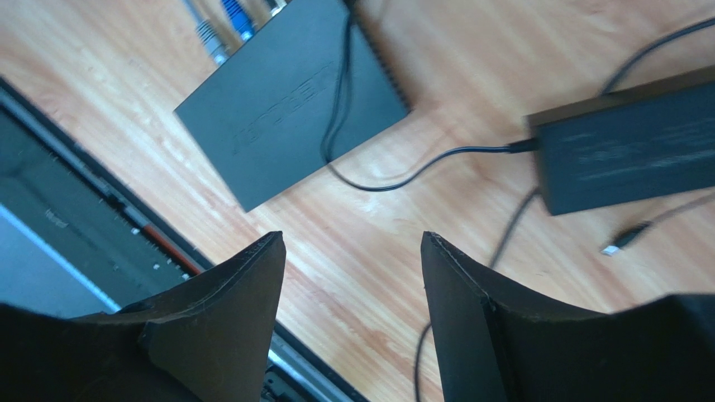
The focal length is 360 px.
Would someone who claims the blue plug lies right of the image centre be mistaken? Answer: yes
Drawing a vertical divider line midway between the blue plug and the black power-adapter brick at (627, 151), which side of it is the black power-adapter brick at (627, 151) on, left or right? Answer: right
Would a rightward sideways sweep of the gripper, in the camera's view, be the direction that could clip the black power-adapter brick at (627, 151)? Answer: yes
